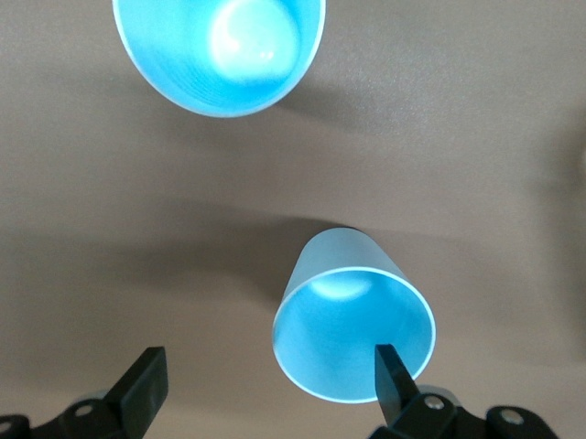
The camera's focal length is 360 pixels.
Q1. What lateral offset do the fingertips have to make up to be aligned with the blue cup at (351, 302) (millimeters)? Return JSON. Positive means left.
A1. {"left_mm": -50}

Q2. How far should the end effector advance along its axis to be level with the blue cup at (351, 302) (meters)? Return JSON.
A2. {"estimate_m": 0.082}

